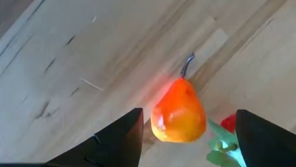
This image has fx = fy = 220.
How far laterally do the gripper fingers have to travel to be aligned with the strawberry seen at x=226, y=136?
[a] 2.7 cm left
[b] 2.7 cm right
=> [b] 2.7 cm right
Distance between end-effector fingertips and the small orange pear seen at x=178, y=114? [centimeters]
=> 0.6 cm.
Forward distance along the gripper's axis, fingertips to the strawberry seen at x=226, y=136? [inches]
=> 0.9 in.
